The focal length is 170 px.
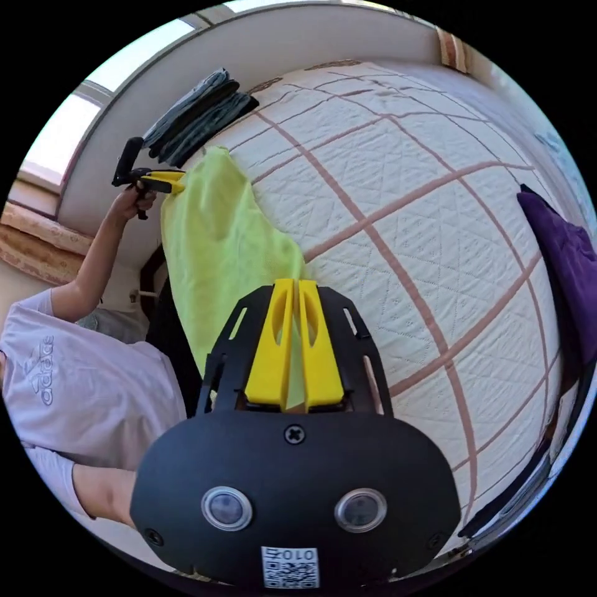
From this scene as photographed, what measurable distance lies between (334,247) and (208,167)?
28.7cm

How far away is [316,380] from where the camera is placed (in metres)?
0.07

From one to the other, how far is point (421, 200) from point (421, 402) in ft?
0.82

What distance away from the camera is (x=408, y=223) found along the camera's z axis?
0.570ft

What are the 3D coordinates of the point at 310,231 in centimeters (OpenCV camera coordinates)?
(1.6, -9.4, 21.0)

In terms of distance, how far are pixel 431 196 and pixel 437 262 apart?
99 mm

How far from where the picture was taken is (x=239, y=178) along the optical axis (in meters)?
0.24

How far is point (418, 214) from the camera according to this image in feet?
0.56

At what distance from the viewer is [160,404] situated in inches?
11.54

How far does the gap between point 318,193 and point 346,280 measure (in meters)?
0.13

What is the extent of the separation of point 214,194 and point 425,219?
309 millimetres

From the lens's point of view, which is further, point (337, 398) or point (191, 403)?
point (191, 403)

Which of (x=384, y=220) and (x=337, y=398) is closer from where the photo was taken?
(x=337, y=398)

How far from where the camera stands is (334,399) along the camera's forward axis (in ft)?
0.20

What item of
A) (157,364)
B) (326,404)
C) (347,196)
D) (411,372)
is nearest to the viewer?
(326,404)

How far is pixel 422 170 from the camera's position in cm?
16.9

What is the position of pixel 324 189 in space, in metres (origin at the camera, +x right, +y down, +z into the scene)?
(0.038, -0.164, 0.212)

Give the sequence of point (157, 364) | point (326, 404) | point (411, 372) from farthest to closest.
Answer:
1. point (157, 364)
2. point (411, 372)
3. point (326, 404)

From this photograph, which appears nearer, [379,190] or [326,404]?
[326,404]

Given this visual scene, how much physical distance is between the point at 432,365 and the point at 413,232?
0.508 feet

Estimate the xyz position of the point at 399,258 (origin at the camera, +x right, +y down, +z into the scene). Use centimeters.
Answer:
(11.6, -5.3, 17.4)

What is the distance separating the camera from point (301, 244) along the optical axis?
0.21 m

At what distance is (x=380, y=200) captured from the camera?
0.613 ft
